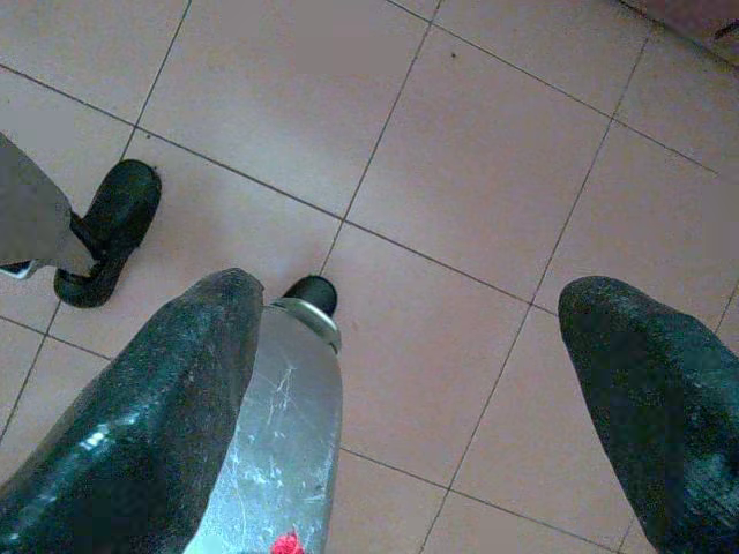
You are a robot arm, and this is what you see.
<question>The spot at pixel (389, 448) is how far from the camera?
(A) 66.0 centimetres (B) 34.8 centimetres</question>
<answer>(A)</answer>
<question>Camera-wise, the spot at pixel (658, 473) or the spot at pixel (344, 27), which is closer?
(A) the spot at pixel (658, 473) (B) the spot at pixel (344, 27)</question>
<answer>(A)</answer>
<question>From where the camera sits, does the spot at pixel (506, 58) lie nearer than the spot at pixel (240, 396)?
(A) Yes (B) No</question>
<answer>(B)</answer>
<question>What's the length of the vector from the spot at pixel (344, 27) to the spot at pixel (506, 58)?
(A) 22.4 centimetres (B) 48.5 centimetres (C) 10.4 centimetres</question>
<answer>(A)</answer>
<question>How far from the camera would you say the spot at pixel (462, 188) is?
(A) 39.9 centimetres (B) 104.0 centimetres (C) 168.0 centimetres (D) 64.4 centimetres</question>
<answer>(D)</answer>
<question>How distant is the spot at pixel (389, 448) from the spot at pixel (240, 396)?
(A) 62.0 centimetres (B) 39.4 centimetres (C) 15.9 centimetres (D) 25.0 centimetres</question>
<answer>(A)</answer>
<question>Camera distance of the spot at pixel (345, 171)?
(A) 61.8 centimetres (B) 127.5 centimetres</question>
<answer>(A)</answer>
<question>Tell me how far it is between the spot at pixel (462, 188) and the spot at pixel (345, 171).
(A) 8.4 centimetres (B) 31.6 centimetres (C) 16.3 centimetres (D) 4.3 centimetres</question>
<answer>(C)</answer>
